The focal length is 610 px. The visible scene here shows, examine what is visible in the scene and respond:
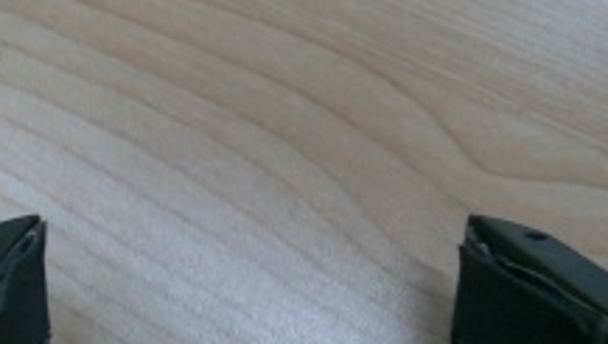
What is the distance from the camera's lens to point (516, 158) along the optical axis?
130 millimetres

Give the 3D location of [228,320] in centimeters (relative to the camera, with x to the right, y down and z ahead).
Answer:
(-1.4, 2.7, 10.7)

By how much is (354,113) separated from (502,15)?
0.044 metres

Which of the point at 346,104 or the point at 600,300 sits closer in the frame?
the point at 600,300

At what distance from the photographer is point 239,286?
4.34 inches

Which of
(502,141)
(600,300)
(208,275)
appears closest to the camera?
(600,300)

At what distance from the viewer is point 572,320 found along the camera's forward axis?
0.072 m

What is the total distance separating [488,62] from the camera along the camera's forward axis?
0.463 ft

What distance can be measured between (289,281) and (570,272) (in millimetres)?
49

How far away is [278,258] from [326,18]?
59mm

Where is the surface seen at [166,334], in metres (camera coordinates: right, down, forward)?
(-0.024, 0.029, 0.104)

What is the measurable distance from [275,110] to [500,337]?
66mm

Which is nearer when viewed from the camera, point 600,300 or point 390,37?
point 600,300

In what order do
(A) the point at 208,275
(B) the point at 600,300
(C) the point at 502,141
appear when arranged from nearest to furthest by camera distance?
(B) the point at 600,300 → (A) the point at 208,275 → (C) the point at 502,141

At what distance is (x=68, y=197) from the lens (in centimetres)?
11.5

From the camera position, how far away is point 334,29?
0.465ft

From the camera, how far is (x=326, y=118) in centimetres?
13.0

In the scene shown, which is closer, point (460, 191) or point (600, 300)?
point (600, 300)

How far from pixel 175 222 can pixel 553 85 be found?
0.277 ft

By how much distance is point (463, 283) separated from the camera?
0.090m

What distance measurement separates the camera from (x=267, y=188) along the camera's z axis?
0.121 m

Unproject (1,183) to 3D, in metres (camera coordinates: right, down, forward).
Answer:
(-0.061, 0.002, 0.115)

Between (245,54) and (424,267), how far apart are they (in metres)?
0.059
